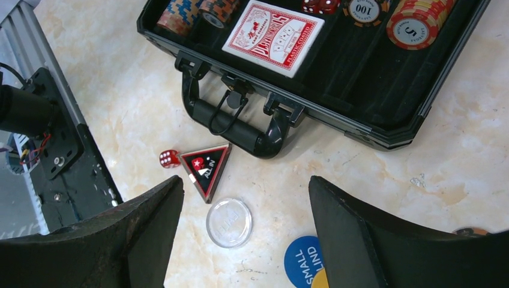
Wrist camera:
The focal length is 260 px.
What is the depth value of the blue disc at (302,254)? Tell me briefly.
It's about 23.3 cm away.
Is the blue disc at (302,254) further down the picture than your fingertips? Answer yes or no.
Yes.
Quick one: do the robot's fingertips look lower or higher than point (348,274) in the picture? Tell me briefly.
The robot's fingertips are higher in the picture.
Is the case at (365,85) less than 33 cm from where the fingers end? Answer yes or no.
yes
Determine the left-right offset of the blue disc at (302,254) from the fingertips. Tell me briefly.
Roughly 4.7 cm right for the blue disc at (302,254).
